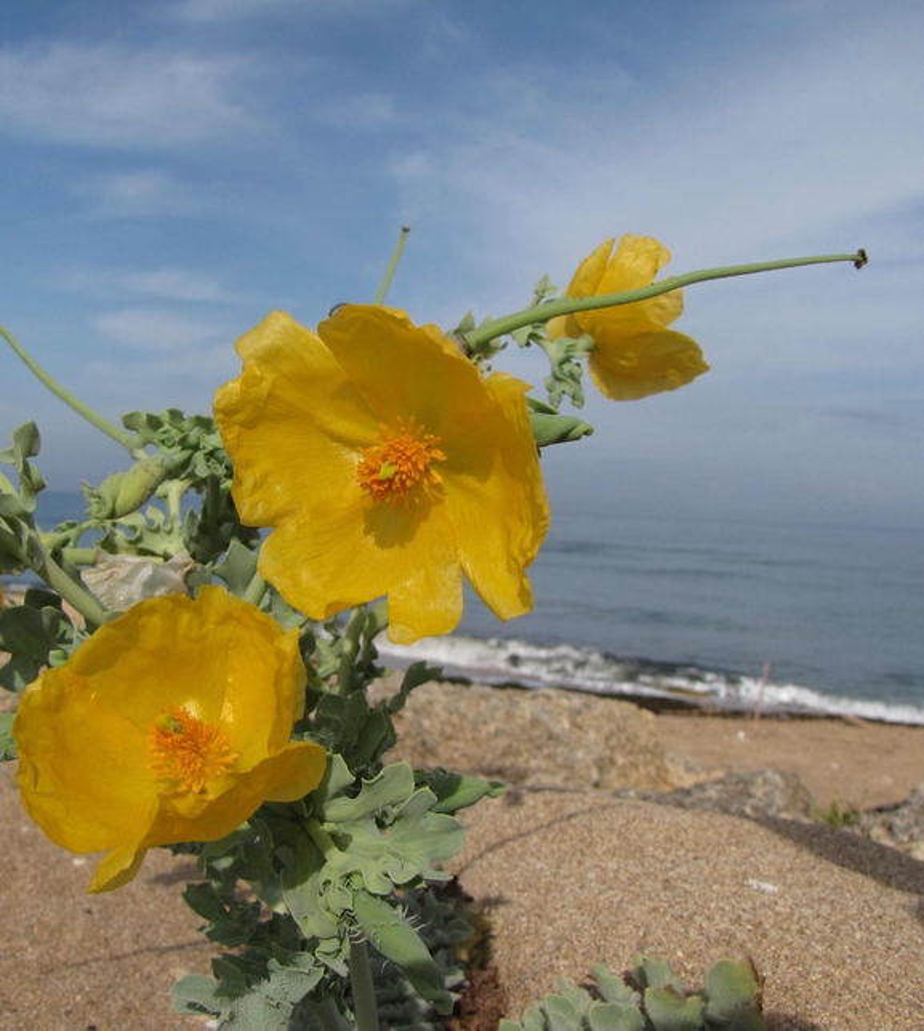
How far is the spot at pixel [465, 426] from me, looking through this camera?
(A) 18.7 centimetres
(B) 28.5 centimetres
(B)
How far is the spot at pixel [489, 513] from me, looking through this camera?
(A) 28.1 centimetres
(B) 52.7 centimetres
(A)
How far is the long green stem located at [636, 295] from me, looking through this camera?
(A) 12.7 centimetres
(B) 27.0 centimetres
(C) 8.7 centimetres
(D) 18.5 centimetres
(B)
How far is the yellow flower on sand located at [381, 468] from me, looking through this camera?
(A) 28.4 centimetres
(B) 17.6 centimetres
(A)
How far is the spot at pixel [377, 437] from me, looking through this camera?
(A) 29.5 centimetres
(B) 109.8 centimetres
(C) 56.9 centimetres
(A)
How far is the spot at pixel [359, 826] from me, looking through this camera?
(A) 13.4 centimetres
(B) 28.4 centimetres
(B)
